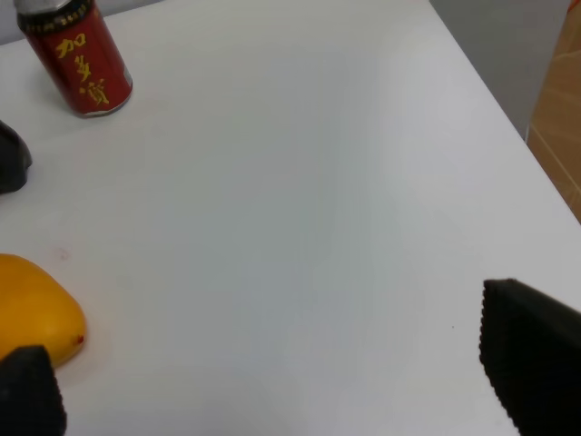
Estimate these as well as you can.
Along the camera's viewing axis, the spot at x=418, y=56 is 506 millimeters out.
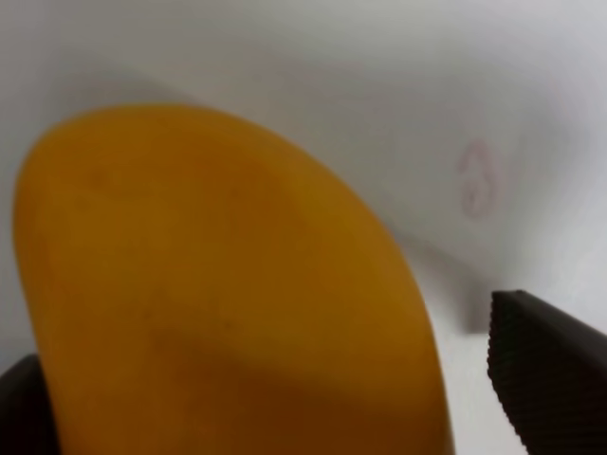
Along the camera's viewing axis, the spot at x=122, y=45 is 116 millimeters out.
